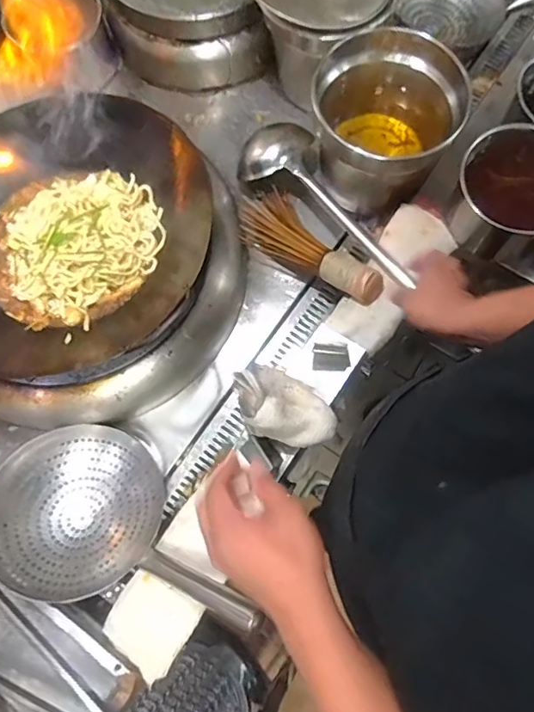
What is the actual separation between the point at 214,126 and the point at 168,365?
19.63 inches

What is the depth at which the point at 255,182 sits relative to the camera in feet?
2.866

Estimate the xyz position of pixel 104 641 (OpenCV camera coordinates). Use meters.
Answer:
(-0.209, 0.367, 0.691)

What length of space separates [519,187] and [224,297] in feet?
1.555

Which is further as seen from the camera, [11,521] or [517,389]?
[11,521]

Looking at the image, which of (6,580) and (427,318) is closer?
(427,318)

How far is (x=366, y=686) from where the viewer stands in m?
0.384

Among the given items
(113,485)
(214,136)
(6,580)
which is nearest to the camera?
(6,580)

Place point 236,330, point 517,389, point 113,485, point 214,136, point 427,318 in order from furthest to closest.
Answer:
point 214,136, point 236,330, point 113,485, point 427,318, point 517,389

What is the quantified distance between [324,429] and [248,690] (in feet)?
2.041

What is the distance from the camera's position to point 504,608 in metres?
0.236

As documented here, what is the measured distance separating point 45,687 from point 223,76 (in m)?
1.012

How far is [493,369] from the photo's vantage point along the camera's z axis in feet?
1.116

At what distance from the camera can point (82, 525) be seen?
789mm

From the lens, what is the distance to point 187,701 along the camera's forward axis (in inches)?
39.15

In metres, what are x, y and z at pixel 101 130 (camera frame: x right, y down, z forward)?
(-0.243, -0.335, 0.754)

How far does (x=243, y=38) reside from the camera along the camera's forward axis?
90.0cm

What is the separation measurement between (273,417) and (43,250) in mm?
407

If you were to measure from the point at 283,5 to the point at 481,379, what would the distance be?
68.9cm

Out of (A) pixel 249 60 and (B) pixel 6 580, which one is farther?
(A) pixel 249 60

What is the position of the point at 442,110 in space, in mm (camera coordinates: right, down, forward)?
(283, -396, 788)

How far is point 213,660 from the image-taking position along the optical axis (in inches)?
39.36

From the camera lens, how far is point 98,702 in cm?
64.9
